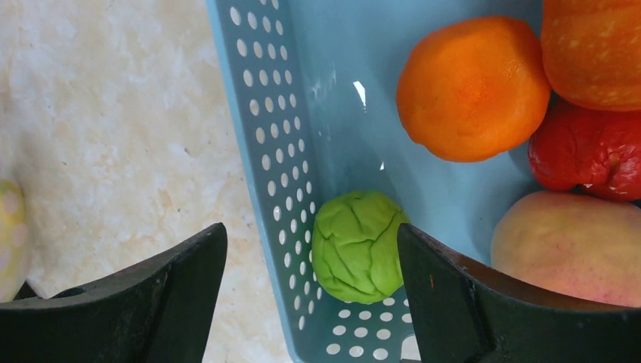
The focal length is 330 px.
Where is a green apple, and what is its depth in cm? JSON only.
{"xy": [355, 245], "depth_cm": 18.1}
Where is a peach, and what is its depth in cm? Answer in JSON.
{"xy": [571, 253], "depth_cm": 15.0}
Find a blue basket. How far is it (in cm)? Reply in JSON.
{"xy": [265, 151], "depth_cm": 17.6}
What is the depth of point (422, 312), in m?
0.11
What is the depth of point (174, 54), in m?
0.26
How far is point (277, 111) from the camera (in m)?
0.19
